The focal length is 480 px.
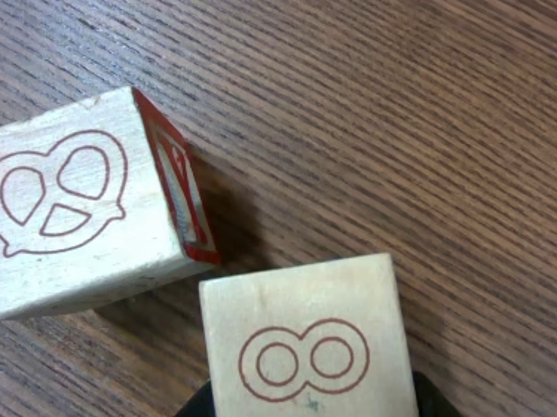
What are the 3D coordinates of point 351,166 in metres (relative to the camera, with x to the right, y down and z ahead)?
(0.016, -0.009, 0.104)

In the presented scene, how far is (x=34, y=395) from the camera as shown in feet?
0.341

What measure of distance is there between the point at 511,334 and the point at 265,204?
0.059 meters

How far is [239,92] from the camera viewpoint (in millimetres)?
109

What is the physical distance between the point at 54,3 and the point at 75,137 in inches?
2.23

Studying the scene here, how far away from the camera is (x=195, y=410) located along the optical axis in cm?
7.4

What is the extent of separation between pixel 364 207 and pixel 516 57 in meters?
0.048

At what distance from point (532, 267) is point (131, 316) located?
86 mm

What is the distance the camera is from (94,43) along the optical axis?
0.114m

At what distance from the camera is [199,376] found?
10.1cm

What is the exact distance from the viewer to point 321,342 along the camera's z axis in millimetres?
71

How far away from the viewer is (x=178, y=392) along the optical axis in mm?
101

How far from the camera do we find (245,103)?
0.356 feet

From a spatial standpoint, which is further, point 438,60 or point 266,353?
point 438,60

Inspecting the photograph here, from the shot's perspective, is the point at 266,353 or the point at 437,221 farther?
the point at 437,221

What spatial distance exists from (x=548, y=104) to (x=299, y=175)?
0.057m

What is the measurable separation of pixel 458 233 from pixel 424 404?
1.57 inches

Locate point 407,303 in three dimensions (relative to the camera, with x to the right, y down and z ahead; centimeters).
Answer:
(2.7, 2.0, 9.9)

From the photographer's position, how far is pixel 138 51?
0.370ft

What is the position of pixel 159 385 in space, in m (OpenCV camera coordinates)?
(-0.024, 0.037, 0.102)

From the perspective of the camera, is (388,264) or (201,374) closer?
(388,264)
